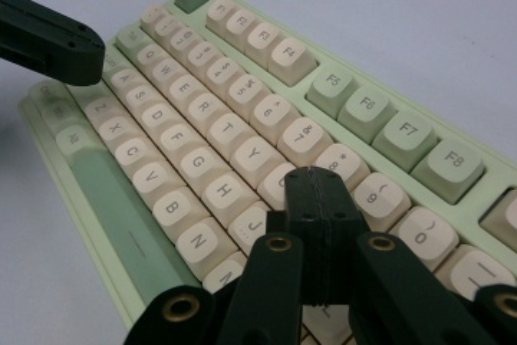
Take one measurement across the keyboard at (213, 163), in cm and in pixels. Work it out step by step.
Physical size ~ 20.8 cm
Edges: (44, 162), (515, 165)
Size in the image = sqrt((515 - 44)**2 + (165 - 162)**2) = 471 px
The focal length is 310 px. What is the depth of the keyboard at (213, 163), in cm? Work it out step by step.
Distance = focal length * physical size / size in the image = 310 * 20.8 / 471 = 13.7 cm
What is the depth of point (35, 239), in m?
0.157
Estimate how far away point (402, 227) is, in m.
0.101
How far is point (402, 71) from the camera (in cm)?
18.2
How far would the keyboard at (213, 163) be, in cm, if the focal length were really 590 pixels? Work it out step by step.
Distance = focal length * physical size / size in the image = 590 * 20.8 / 471 = 26.1 cm
